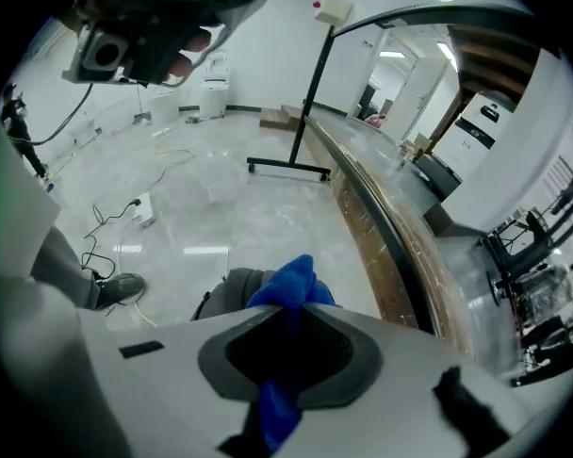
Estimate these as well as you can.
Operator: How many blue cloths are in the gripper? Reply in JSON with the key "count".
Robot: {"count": 1}
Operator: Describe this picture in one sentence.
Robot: A fisheye view of a white-walled room with a shiny tiled floor, where a blue cloth is seen at the gripper, cables lie on the floor and a black metal frame on wheels stands nearby.
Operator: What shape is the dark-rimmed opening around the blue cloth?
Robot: Roughly hexagonal
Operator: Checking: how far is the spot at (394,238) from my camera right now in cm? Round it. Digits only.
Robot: 20
